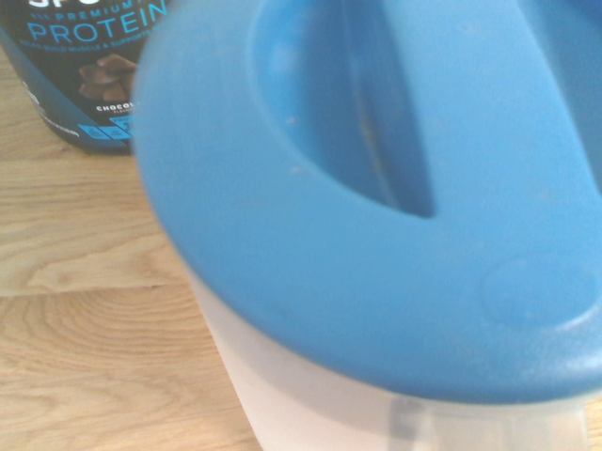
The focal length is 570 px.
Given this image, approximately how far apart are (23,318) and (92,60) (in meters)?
0.155

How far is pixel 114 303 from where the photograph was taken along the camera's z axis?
0.343 m

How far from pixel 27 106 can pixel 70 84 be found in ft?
0.325

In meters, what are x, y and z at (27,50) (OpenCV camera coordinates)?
(-0.153, -0.095, 0.322)

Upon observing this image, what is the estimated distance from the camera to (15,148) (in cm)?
39.8

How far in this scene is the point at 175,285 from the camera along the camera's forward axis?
350mm

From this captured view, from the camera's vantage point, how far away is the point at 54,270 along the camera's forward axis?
1.159ft

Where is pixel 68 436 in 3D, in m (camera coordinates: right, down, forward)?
(-0.124, 0.115, 0.305)

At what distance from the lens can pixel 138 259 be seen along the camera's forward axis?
35.8 centimetres

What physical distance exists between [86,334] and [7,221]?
9.8 cm

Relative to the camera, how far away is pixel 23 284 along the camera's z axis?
1.141 feet

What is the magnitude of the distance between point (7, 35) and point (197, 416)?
0.768ft

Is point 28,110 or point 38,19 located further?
point 28,110

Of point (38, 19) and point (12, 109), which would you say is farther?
point (12, 109)

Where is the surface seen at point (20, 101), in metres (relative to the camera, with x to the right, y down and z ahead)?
(-0.205, -0.087, 0.419)

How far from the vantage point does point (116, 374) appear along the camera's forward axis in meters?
0.322

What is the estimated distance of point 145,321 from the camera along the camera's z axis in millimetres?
338

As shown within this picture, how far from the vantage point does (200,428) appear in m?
0.309

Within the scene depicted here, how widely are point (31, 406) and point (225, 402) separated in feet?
0.343

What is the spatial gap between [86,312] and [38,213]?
0.263 ft
